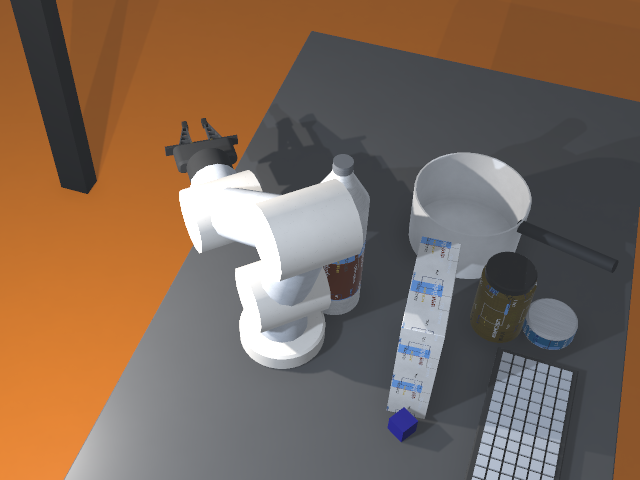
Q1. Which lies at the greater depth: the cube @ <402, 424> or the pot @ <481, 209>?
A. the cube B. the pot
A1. B.

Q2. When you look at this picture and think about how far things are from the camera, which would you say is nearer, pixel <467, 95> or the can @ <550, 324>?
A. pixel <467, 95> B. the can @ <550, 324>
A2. B.

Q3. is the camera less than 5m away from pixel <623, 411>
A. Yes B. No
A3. A.

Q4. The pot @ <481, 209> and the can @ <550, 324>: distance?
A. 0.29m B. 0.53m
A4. A.

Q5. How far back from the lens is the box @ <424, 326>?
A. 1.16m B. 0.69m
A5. A.

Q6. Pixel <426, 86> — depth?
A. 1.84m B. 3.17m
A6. A.

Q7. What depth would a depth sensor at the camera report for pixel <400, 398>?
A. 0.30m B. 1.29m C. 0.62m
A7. B.

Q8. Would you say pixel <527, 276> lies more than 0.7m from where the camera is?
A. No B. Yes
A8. B.

